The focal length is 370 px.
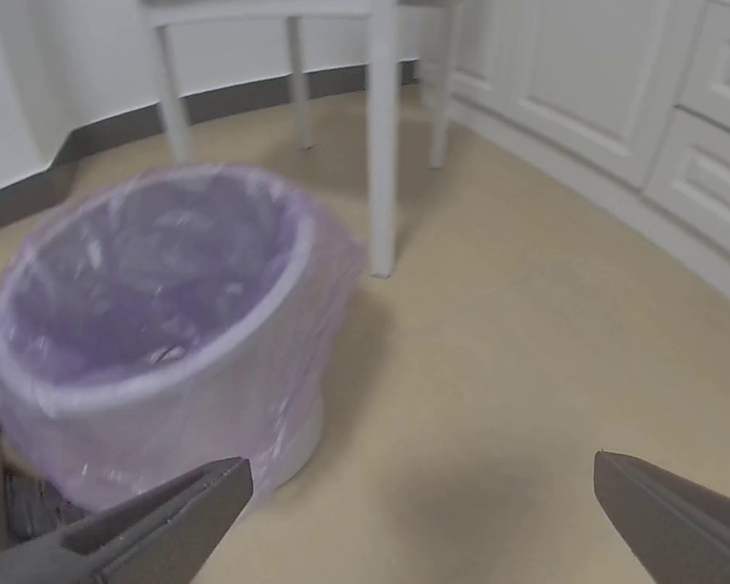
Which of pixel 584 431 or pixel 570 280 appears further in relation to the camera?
pixel 570 280

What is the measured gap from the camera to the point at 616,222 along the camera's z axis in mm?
646

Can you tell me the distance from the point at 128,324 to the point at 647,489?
394mm

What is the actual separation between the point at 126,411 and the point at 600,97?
81.0 centimetres

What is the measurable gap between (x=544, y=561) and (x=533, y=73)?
0.860 metres

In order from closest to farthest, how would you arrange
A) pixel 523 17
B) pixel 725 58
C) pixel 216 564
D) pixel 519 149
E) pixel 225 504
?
pixel 225 504 < pixel 216 564 < pixel 725 58 < pixel 523 17 < pixel 519 149

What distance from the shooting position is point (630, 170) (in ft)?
1.887

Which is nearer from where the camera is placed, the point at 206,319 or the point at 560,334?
the point at 206,319

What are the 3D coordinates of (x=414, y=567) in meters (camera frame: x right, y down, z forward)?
(0.037, 0.245, 0.288)

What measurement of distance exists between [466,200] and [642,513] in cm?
69.8

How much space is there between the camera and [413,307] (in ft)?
1.679

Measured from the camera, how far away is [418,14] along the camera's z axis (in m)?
1.107

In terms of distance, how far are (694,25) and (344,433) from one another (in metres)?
0.759

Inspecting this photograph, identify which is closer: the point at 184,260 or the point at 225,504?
the point at 225,504

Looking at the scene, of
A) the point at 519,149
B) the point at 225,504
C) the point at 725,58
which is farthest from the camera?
the point at 519,149

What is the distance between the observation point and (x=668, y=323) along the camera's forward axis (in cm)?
45.7

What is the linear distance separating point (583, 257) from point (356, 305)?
397 mm

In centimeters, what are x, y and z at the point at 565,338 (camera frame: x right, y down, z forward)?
(26.7, 6.5, 45.5)

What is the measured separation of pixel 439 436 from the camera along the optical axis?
0.378m

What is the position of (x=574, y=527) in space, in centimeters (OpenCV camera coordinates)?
(19.5, 23.2, 29.2)

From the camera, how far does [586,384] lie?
0.404m

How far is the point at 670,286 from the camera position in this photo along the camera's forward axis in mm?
511

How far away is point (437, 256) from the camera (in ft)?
1.925
